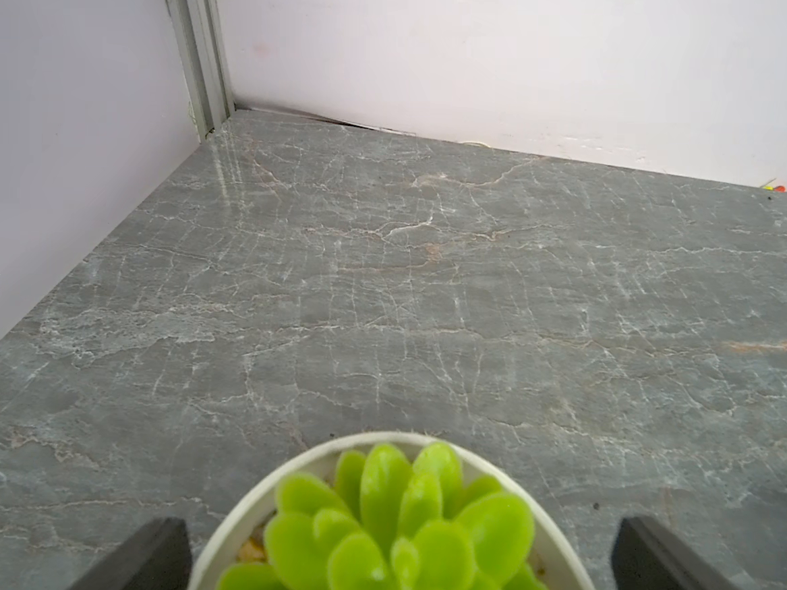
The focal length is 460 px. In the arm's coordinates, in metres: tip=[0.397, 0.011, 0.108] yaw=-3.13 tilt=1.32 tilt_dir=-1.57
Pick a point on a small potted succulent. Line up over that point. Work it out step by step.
Small potted succulent: pixel (392, 578)
Where the gripper would land: (393, 541)
Error right in the picture ≈ -0.002 m
Error up in the picture ≈ -0.013 m
Picture right, in the arm's axes = (cos(yaw), sin(yaw)) = (cos(-3.13), sin(-3.13)) = (-1.000, -0.012)
Picture up, in the arm's axes = (-sin(yaw), cos(yaw)) = (0.012, -1.000)
Move = error right · picture right + error up · picture up = -0.002 · (-1.000, -0.012) + (-0.013) · (0.012, -1.000) = (0.002, 0.013) m
Goal = tip + move = (0.397, 0.011) + (0.002, 0.013) = (0.399, 0.024) m
Distance to move = √(0.002² + 0.013²) = 0.013 m
Lined up to begin with (within 0.02 m)? 0.013 < 0.02, so yes
